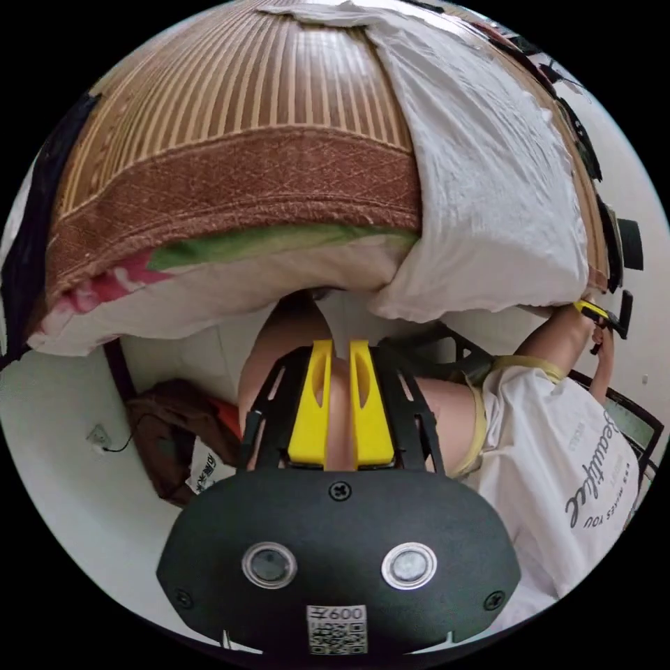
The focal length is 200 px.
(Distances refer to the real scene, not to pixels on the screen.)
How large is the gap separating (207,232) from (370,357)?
12.0 centimetres

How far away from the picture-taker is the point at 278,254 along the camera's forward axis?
12.6 centimetres

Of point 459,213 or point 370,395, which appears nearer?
point 370,395

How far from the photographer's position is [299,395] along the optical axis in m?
0.083

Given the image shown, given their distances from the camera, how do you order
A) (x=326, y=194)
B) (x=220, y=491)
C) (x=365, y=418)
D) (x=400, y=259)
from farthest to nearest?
(x=400, y=259) > (x=326, y=194) > (x=365, y=418) > (x=220, y=491)

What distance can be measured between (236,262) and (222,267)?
1.3 cm

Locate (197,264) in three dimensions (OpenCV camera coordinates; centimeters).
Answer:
(-10.0, -5.4, 11.1)

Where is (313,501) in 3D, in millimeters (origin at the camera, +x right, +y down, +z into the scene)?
(-7, 44, 42)

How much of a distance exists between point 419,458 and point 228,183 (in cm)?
16.0

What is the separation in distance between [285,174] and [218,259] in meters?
0.071

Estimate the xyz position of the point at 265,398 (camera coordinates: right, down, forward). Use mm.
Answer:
(-33, 25, 82)

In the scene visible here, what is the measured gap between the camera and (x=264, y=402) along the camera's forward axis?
0.262 ft

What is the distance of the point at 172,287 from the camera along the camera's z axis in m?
0.122

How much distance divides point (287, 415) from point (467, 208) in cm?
19.1

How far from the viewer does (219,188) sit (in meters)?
0.078

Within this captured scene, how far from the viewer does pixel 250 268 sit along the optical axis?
0.428 feet

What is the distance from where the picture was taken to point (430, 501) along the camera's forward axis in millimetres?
41

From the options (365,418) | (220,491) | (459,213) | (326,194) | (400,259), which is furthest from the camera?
(400,259)

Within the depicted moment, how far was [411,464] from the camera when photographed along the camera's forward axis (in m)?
0.058

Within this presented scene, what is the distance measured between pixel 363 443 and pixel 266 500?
38 mm

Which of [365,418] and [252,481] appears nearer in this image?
[252,481]

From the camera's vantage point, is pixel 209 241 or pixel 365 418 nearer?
pixel 365 418

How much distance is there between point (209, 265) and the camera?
11.5 cm
